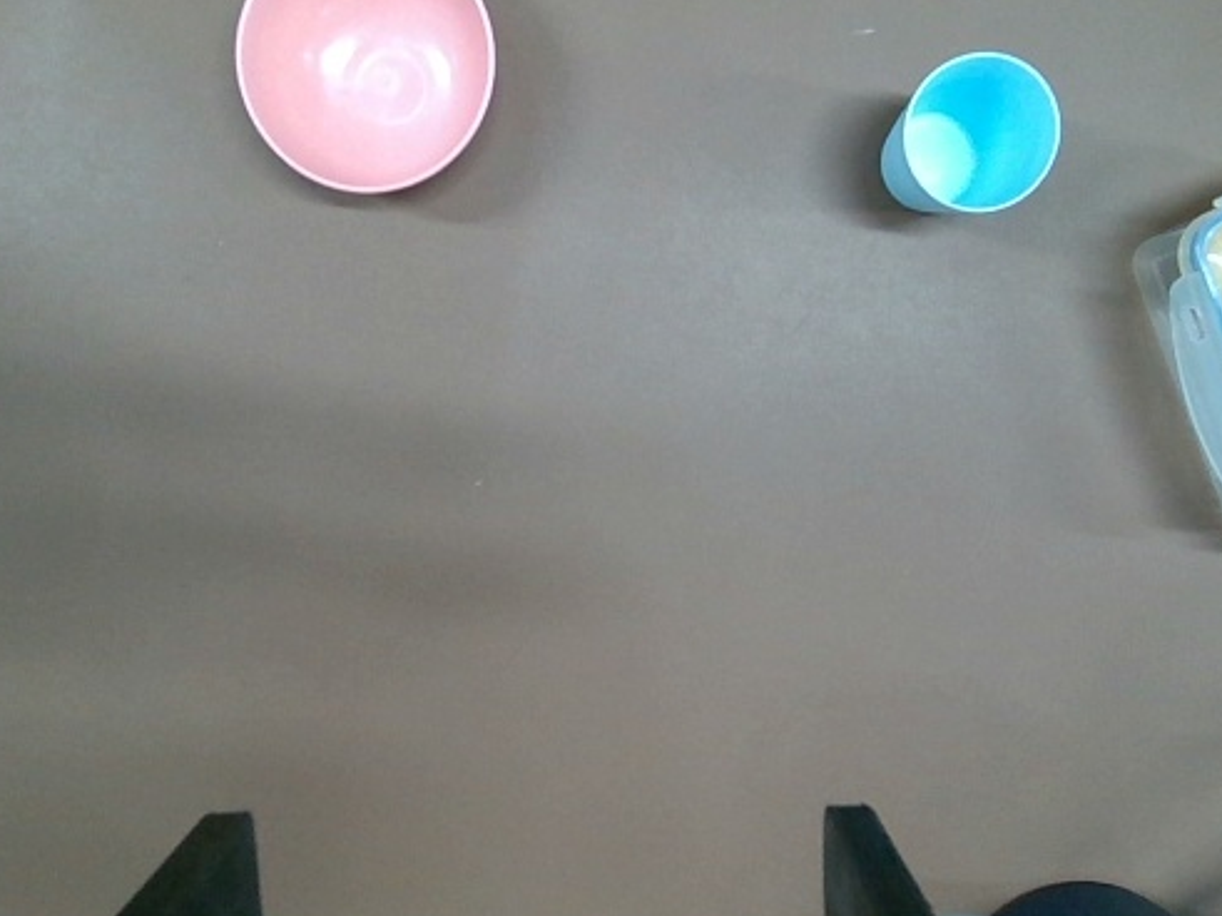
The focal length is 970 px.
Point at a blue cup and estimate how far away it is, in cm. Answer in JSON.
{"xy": [976, 140], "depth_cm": 54.0}
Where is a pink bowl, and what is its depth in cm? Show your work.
Position in the image: (367, 56)
Edge pixels: (237, 57), (494, 57)
Apparent size = 494 - 237 = 257 px
True size ≈ 13.5 cm
Depth = focal length × true size / apparent size = 970 × 13.5 / 257 = 51.0 cm
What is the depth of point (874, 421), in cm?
57.4
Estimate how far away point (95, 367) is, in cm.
57.4
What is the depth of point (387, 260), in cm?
56.3
